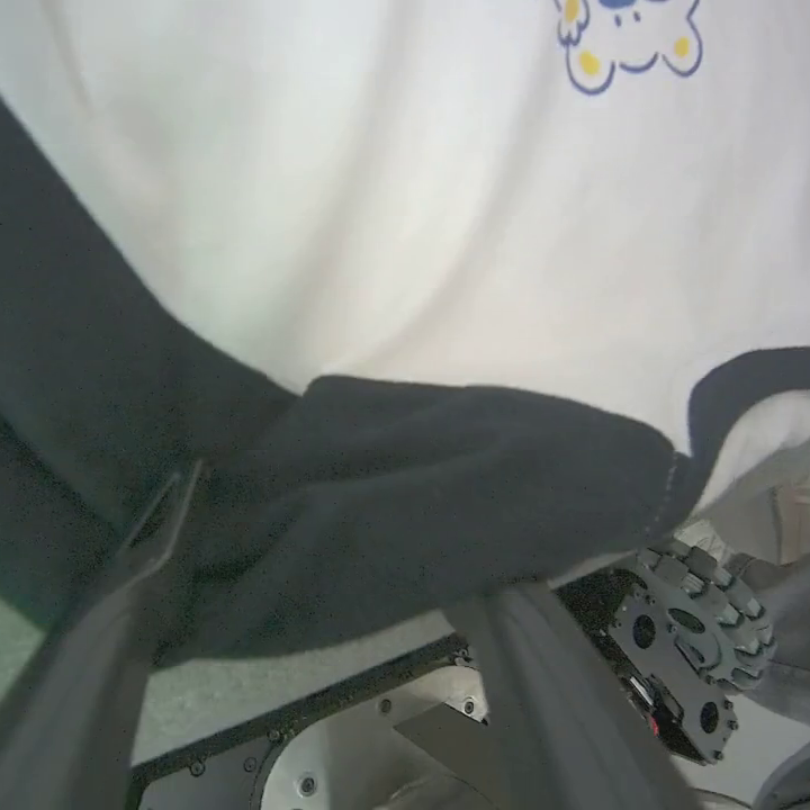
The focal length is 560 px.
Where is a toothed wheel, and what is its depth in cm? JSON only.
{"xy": [721, 628], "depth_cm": 38.5}
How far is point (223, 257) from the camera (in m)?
0.100
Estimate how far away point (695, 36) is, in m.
0.156
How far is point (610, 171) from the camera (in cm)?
13.9
